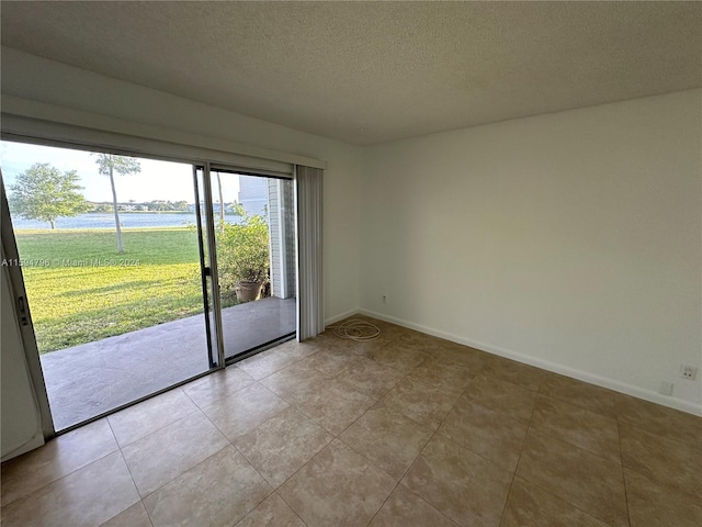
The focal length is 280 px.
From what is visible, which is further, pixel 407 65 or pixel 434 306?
pixel 434 306

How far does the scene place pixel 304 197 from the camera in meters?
3.19

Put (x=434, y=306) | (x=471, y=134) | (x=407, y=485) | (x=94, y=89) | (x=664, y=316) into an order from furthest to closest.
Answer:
(x=434, y=306) → (x=471, y=134) → (x=664, y=316) → (x=94, y=89) → (x=407, y=485)

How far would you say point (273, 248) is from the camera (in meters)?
3.33

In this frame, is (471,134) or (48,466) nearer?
(48,466)

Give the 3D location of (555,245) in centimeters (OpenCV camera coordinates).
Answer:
(197, -17, 265)

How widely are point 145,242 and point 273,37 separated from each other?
1914 millimetres

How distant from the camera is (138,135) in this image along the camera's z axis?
2.01 meters

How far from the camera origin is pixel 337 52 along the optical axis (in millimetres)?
1627

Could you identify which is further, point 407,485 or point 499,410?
point 499,410

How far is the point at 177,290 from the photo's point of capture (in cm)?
264

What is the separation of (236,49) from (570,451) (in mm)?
3292

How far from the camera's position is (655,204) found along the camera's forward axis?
7.20ft

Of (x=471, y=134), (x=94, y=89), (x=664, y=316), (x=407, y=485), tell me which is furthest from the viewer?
(x=471, y=134)

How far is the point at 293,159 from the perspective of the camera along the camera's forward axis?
2984 millimetres

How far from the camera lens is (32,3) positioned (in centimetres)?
126

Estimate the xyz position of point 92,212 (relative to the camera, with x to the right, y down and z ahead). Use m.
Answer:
(-1.92, -0.38, 2.05)

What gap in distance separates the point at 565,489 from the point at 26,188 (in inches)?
149

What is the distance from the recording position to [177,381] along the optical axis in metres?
2.56

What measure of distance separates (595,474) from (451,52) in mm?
2670

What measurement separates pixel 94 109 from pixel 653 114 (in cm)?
412

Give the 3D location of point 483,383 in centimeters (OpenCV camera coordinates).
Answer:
(123, 112, 257)

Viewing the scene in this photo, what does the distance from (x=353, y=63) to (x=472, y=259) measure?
233 centimetres
